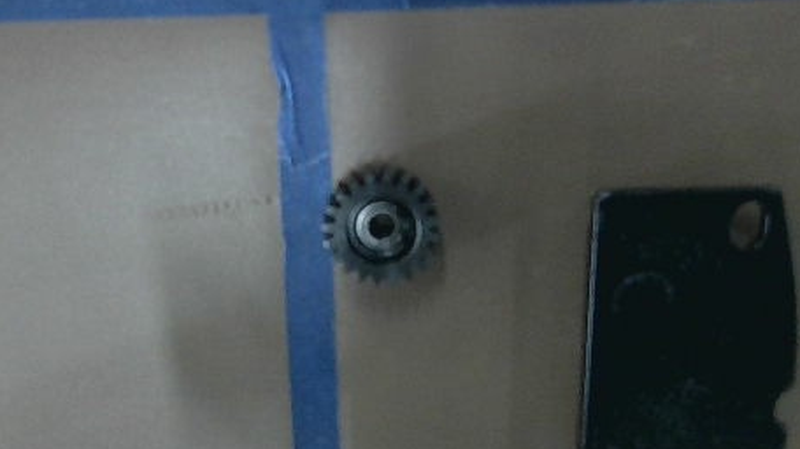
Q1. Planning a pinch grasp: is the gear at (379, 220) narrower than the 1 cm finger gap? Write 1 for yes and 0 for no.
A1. 0

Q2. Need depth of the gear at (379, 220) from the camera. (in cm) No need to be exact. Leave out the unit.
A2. 15

